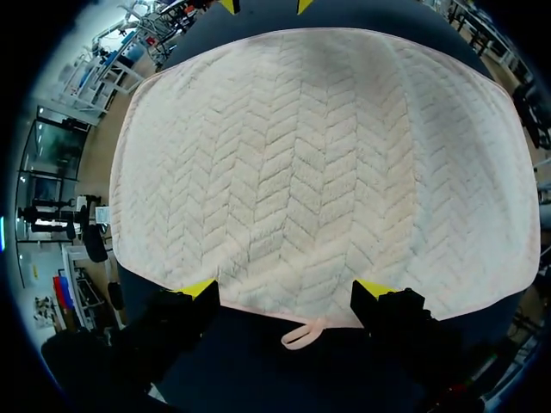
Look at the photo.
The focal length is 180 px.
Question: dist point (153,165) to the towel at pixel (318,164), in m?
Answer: 0.199 meters

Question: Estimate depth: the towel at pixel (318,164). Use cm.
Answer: 14.0 centimeters

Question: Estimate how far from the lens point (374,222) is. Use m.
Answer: 0.129 meters

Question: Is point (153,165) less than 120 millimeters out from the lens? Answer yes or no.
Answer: no

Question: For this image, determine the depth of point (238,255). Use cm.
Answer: 15.1 centimeters

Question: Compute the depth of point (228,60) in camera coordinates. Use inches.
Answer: 6.6 inches

